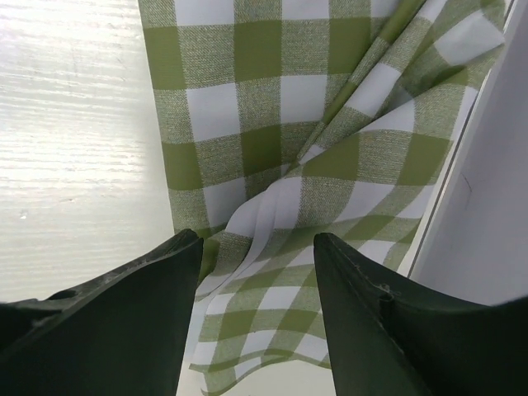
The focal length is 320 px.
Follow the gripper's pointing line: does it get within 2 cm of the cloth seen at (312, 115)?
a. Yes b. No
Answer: b.
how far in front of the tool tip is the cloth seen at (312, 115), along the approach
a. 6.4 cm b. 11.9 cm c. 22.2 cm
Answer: a.
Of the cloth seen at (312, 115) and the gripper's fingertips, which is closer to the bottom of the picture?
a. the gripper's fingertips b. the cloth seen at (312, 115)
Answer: a.
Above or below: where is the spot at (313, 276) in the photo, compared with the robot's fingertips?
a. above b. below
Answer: b.
